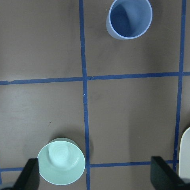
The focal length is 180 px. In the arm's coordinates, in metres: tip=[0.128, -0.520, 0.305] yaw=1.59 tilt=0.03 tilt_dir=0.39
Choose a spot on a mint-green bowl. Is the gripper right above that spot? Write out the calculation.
Mint-green bowl: at (61, 161)
Going straight down, the gripper lands at: (84, 102)
Error right in the picture: about -0.065 m
Error up in the picture: about -0.160 m
Picture right, in the arm's axes = (cos(yaw), sin(yaw)) = (cos(1.59), sin(1.59)) = (-0.019, 1.000)
Picture up, in the arm's axes = (-sin(yaw), cos(yaw)) = (-1.000, -0.019)
Move = error right * picture right + error up * picture up = -0.065 * (-0.019, 1.000) + (-0.160) * (-1.000, -0.019) = (0.161, -0.062) m
Goal = tip + move = (0.128, -0.520) + (0.161, -0.062) = (0.289, -0.582) m
Length of the move = sqrt(0.161^2 + (-0.062)^2) = 0.173 m
Lined up (within 0.02 m)? 0.173 >= 0.02, so no
